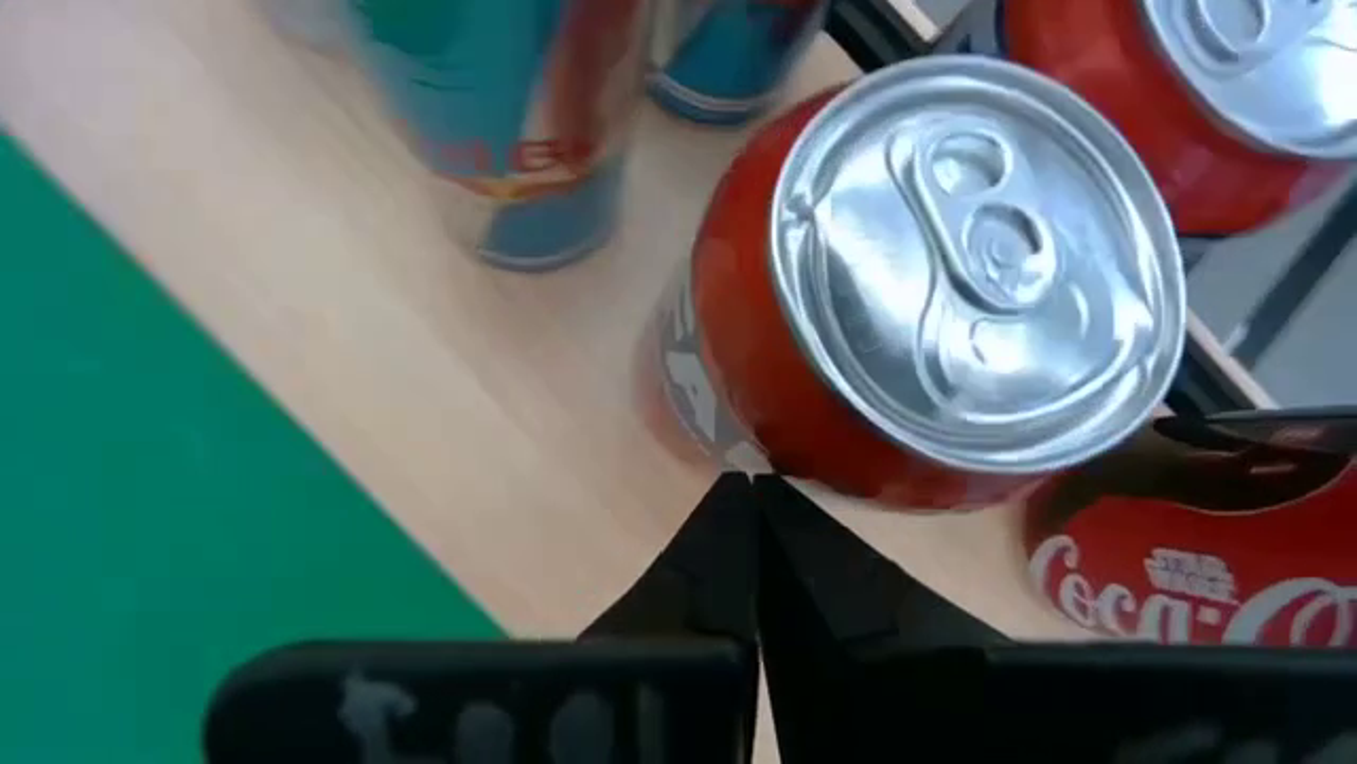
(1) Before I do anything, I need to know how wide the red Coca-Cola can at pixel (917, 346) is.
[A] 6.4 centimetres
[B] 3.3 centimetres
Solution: [A] 6.4 centimetres
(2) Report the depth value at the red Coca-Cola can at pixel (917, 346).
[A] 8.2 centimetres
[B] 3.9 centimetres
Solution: [A] 8.2 centimetres
